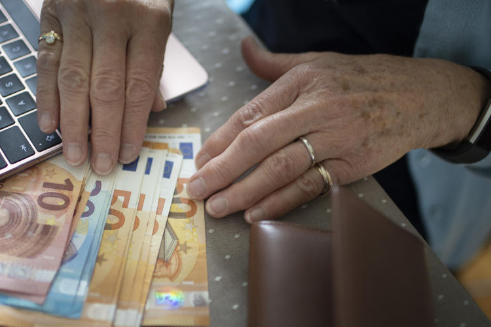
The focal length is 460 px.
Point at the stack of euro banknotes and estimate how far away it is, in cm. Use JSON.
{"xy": [83, 248], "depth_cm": 26.8}
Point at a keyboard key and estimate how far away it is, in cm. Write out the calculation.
Pixel: (37, 133)
Endpoints: (21, 117), (52, 146)
Size in pixels = √((52 − 21)² + (146 − 117)²) = 42 px
Actual size ≈ 2.7 cm
Depth = focal length × actual size ÷ size in pixels = 460 × 2.7 ÷ 42 = 29.6 cm
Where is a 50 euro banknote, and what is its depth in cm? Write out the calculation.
Pixel: (181, 247)
Endpoints: (179, 326), (182, 127)
Size in pixels = √((182 − 179)² + (326 − 127)²) = 199 px
Actual size ≈ 11.8 cm
Depth = focal length × actual size ÷ size in pixels = 460 × 11.8 ÷ 199 = 27.3 cm
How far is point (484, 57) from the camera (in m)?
0.344
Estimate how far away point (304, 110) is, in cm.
30.1
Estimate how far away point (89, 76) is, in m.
0.297
